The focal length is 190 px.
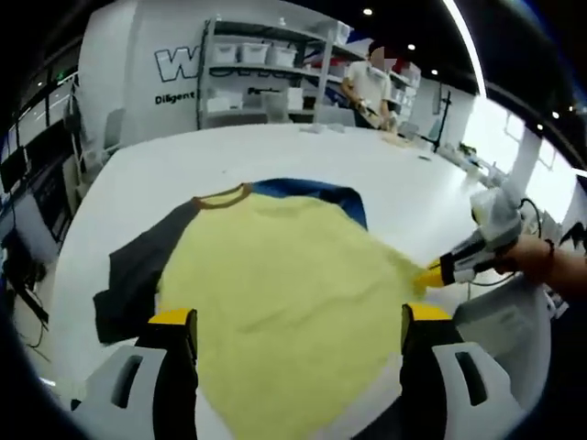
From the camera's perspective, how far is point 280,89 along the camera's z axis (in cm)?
249.1

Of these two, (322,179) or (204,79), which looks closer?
(322,179)

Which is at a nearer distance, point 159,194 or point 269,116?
point 159,194

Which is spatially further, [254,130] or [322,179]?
[254,130]

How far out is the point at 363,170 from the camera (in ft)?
2.122

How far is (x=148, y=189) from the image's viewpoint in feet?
1.269

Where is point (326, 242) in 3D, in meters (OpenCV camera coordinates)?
(0.048, 0.039, 0.329)

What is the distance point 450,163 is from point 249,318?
194.8 centimetres

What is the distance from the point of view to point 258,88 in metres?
2.303

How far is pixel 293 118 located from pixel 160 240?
274.0cm

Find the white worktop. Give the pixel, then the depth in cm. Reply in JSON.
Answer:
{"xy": [275, 151], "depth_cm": 66.6}

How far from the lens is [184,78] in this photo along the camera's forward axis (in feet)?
5.370

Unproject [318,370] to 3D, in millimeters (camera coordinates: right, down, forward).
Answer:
(23, 165, 164)

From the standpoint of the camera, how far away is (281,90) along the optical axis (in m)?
2.509

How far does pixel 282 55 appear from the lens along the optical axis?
163.6 centimetres

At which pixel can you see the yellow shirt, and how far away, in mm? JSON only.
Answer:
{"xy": [284, 285], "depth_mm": 251}

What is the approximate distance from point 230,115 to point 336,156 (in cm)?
200.0

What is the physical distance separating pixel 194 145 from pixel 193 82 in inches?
79.11

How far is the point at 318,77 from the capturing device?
7.721 ft
